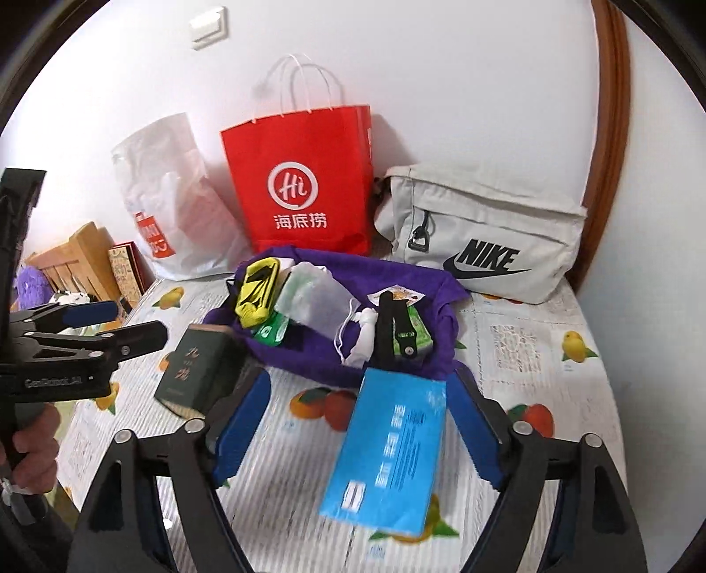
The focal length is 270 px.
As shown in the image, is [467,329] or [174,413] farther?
[467,329]

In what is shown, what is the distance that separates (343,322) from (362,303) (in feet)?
0.176

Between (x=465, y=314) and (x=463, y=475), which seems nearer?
(x=463, y=475)

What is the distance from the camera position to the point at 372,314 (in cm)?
35.9

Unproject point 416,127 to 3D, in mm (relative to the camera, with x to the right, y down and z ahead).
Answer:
(105, -314, 415)

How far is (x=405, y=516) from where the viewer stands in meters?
0.165

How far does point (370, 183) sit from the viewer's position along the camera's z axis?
0.444 metres

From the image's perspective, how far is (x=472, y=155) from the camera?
43.3 centimetres

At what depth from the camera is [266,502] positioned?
21.5 centimetres

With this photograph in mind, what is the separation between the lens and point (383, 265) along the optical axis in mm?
440

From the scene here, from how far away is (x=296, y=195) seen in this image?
41.3 cm

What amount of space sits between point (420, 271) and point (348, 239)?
13.6 cm

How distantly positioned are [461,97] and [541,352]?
448mm

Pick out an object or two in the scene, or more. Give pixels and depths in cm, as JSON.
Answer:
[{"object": "bright blue flat packet", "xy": [388, 450], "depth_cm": 20.7}, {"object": "pale grey Nike waist bag", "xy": [481, 234], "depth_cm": 36.2}, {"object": "black strap", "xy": [388, 326], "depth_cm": 34.8}]

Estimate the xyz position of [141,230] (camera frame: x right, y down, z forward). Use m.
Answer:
(-0.418, -0.133, 0.387)

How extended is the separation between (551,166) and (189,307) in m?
0.773

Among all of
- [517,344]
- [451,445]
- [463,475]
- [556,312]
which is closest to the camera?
[463,475]

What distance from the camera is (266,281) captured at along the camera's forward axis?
0.372 metres
